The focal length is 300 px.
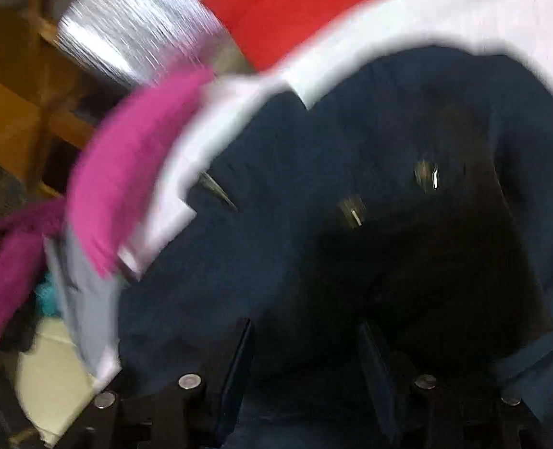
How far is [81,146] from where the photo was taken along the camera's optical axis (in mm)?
745

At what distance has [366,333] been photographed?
0.10 meters

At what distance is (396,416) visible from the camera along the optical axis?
60 millimetres

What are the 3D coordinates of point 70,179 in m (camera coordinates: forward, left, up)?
(0.832, 0.715, 0.169)

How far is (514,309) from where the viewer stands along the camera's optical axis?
7.7 cm

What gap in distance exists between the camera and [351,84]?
0.683 ft

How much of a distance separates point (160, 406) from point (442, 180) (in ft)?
0.45

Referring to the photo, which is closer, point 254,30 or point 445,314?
point 445,314

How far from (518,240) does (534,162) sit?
1.39 inches

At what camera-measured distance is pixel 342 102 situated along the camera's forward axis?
0.703 ft

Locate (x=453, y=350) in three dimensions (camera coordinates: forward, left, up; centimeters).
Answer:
(9.1, -6.8, -4.8)

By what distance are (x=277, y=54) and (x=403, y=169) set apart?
0.49 metres

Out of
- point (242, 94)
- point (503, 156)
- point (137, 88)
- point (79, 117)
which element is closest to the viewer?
point (503, 156)

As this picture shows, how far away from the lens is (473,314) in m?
0.09

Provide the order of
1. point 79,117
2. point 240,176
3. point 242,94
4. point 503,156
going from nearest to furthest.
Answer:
point 503,156 < point 240,176 < point 242,94 < point 79,117

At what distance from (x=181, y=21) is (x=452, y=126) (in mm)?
842

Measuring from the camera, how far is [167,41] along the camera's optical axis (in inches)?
27.90

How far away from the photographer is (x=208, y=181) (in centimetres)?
29.4

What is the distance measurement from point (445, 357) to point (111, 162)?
50.0cm

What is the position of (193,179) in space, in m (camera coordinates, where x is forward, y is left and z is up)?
(0.304, 0.089, 0.048)

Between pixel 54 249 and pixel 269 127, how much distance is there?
26.67 inches

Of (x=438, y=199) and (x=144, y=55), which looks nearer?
(x=438, y=199)

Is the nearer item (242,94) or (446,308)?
(446,308)
